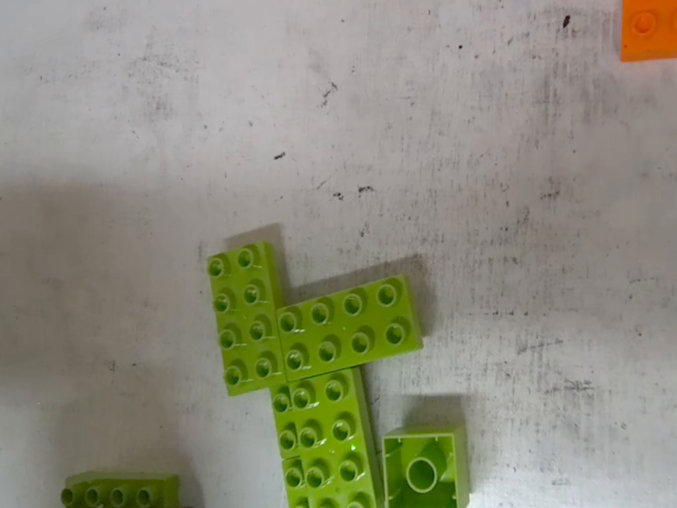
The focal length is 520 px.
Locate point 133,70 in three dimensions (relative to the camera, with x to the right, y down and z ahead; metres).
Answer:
(-0.114, -0.098, 0.332)

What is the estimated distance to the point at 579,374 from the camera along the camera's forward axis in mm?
208

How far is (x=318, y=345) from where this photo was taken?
236 millimetres

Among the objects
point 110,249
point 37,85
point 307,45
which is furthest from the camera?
point 37,85

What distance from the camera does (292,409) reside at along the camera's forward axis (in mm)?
247

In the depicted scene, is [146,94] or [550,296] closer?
[550,296]

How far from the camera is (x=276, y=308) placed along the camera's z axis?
25.4cm

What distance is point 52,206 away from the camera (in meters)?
0.343

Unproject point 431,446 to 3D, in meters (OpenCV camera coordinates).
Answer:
(0.041, 0.076, 0.214)

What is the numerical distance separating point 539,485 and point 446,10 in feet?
0.693

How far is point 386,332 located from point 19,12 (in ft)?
1.035

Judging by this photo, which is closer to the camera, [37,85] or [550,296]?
[550,296]

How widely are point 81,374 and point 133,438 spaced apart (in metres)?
0.049

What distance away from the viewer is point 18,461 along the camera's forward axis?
327 millimetres

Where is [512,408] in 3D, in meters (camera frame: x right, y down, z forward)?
(0.078, 0.064, 0.218)

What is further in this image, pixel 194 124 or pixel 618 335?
pixel 194 124

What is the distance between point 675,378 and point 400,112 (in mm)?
168

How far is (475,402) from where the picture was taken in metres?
0.225

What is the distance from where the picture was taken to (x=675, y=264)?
0.198 m

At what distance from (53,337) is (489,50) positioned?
0.282 metres

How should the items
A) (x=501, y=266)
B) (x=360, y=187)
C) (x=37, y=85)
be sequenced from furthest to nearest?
(x=37, y=85), (x=360, y=187), (x=501, y=266)

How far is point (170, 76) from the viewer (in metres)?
0.320
